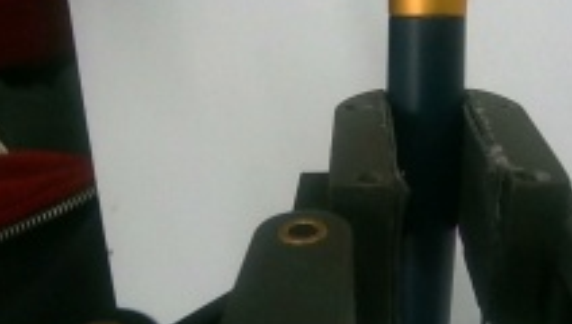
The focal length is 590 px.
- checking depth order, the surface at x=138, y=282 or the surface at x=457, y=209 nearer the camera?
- the surface at x=457, y=209
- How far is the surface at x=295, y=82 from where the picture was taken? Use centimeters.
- 25.1 centimetres
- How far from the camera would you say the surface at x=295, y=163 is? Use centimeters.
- 23.5 centimetres
